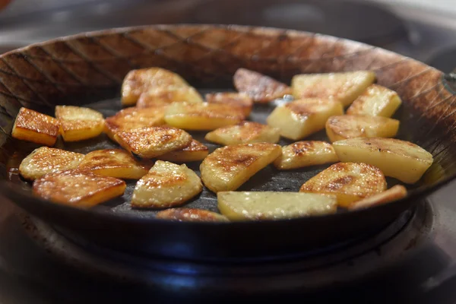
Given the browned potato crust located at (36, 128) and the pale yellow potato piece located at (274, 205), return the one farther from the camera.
browned potato crust
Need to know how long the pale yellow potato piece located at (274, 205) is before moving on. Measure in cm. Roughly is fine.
6
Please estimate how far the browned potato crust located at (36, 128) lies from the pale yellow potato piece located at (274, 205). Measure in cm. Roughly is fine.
16
